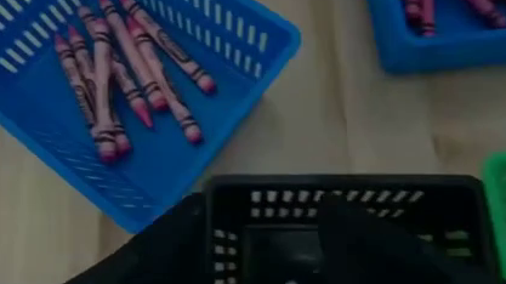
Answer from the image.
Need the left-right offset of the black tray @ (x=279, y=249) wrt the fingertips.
Right by 1.3 centimetres
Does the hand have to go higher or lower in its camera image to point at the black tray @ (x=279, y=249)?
Down
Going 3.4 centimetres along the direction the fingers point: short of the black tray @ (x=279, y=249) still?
Yes
